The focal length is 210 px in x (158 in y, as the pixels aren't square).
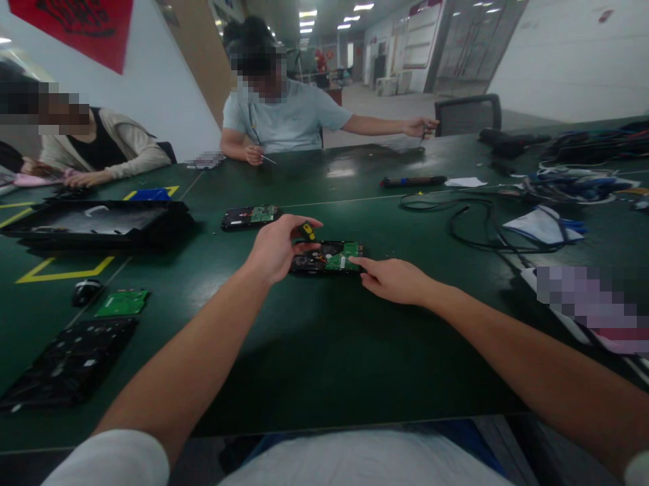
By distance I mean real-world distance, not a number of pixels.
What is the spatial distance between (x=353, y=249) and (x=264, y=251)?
8.95 inches

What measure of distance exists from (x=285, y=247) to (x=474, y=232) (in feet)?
1.430

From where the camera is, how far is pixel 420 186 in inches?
26.42

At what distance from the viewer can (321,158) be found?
1.041 meters

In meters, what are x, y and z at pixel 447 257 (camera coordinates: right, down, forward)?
(0.239, 0.038, 0.422)

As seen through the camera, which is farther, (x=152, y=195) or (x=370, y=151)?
(x=370, y=151)

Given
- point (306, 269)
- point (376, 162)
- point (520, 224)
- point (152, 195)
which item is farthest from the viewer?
point (376, 162)

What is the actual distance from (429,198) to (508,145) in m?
0.583

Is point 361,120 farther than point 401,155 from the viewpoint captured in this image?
Yes

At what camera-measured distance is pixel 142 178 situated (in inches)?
39.71

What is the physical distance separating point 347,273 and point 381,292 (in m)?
0.080

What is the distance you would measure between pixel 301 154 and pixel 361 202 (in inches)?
29.71

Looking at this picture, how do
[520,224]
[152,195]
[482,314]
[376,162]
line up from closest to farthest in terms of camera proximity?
[482,314] → [520,224] → [152,195] → [376,162]

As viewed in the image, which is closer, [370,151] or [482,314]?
[482,314]

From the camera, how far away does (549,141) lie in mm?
839

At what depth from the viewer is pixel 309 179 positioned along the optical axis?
82.5 cm

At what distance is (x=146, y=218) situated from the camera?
522 mm

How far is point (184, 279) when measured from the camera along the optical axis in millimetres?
446

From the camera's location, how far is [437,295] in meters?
0.296

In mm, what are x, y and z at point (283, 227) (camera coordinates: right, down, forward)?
(-49, -25, 260)

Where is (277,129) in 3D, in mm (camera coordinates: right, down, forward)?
(-228, -736, 1062)

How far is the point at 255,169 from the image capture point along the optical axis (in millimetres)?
938

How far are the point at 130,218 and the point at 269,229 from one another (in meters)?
0.495
